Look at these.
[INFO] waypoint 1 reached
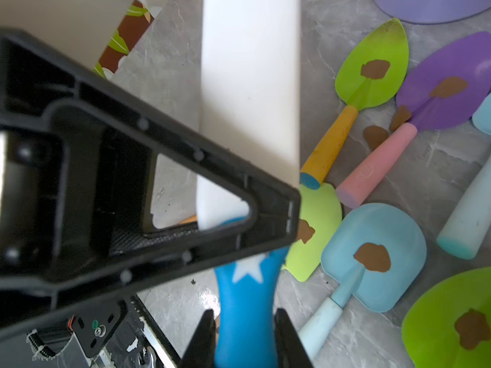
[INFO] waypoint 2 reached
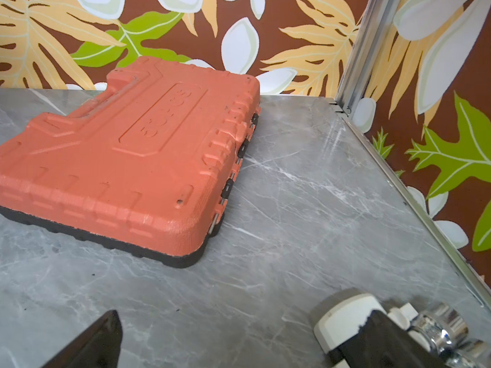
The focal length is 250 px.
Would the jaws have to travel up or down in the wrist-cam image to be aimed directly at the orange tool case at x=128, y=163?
Up

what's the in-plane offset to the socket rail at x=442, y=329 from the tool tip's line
Right 5.3 inches, then down 2.7 inches

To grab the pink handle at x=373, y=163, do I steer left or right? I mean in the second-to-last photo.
Right

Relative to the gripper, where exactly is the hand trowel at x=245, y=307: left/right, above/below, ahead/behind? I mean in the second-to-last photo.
Right 0.0 inches, then up 0.9 inches, then back 0.5 inches

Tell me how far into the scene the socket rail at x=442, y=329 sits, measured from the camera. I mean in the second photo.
6.5 inches

